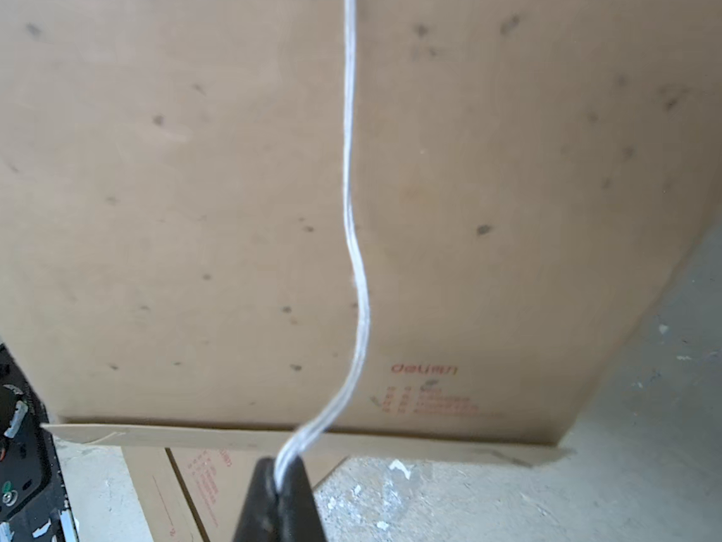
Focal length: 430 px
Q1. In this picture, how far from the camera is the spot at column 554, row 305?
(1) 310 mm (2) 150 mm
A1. 2

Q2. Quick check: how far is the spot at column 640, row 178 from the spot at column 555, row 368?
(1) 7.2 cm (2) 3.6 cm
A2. 1

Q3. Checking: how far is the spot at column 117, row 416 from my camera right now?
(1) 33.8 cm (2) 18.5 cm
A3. 2

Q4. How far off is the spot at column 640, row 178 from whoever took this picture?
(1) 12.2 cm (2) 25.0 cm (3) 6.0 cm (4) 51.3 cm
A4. 1

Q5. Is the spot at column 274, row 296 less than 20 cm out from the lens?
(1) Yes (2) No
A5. 1

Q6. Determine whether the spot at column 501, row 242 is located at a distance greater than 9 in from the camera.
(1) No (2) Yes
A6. 1

